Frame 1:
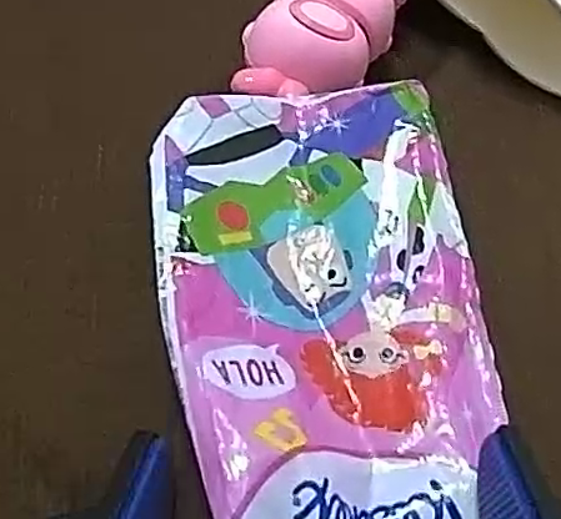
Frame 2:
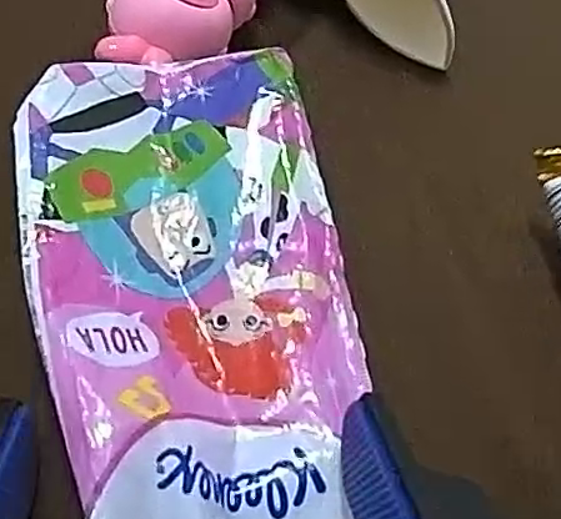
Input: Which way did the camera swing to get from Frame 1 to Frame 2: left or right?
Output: right
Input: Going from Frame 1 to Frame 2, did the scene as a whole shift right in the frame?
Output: no
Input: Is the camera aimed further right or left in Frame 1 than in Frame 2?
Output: left
